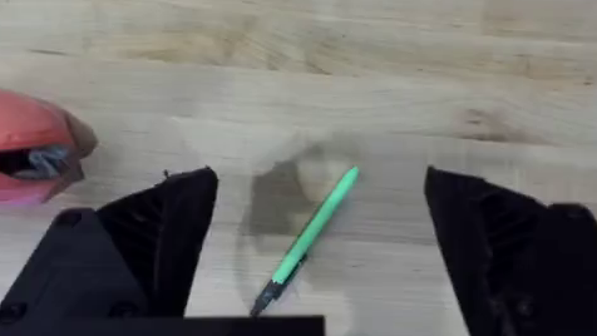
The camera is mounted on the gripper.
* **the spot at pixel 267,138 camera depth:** 385 millimetres
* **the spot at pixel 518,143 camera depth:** 382 millimetres
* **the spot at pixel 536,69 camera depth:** 383 millimetres
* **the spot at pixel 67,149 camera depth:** 358 millimetres
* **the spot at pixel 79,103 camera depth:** 387 millimetres
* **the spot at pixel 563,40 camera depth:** 384 millimetres
